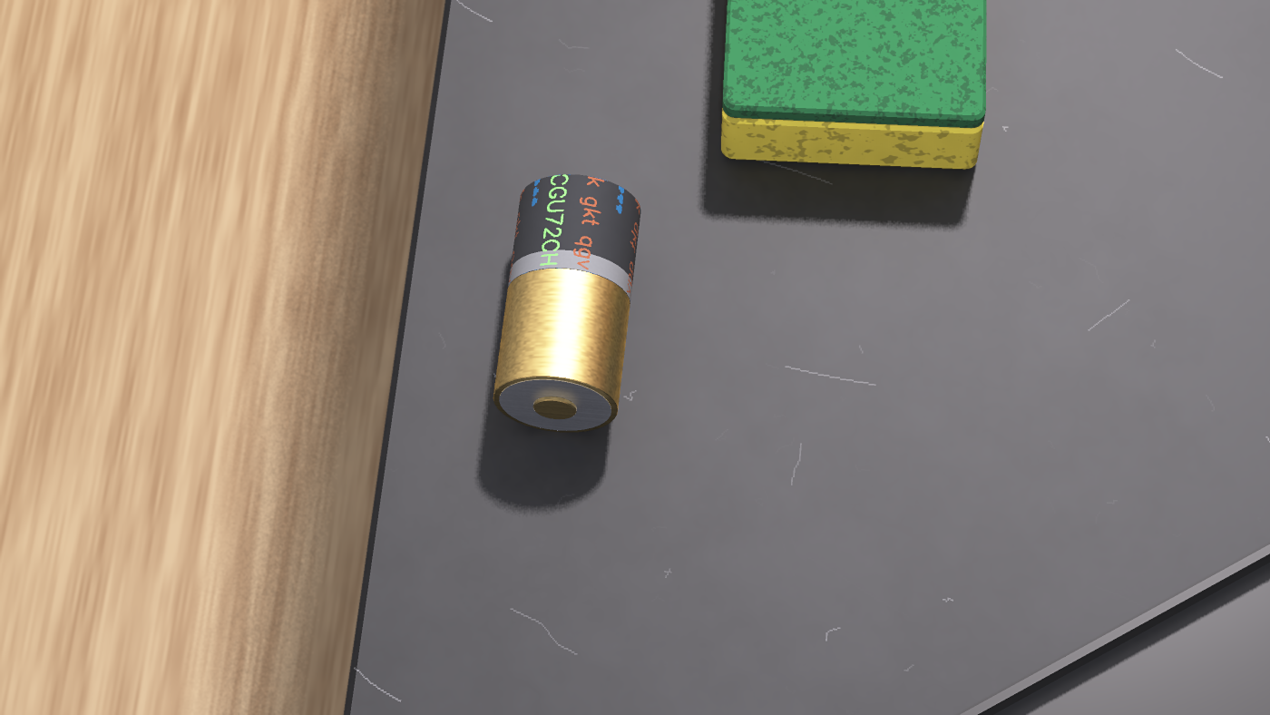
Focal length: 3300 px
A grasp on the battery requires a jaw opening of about 3.2 centimetres.
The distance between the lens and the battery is 86.2 centimetres.
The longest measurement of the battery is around 6.8 centimetres.
